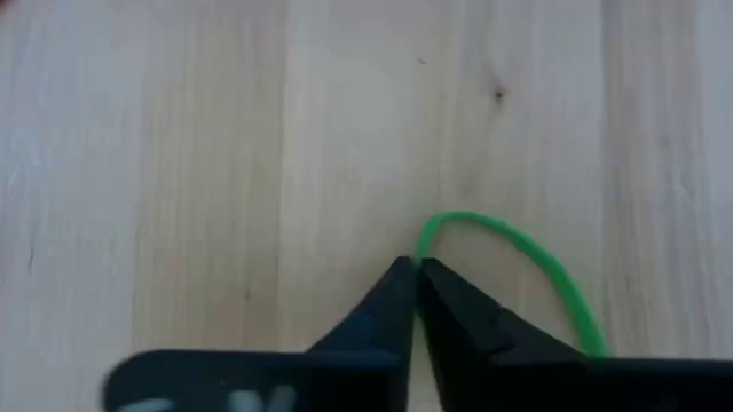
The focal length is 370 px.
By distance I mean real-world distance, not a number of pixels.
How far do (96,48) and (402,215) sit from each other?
0.328 feet

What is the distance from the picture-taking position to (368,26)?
0.099m

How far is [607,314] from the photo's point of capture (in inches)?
3.61

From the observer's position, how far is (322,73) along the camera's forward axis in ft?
0.327

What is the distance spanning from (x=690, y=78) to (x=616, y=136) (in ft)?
0.074

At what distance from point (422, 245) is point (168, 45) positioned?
90 millimetres

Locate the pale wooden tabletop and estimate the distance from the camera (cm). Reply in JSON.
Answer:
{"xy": [207, 150], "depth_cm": 10.2}

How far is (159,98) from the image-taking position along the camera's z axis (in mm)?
104

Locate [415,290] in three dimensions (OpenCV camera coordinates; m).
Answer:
(0.011, 0.019, 0.088)

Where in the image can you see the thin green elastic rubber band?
(553, 270)

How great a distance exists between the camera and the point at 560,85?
94 millimetres

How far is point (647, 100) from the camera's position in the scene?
3.63 inches

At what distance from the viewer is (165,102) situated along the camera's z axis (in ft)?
0.340

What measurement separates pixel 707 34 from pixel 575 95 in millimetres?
35

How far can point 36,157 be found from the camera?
0.107 meters

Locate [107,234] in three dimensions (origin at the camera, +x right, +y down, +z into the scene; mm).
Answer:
(-74, 7, 104)
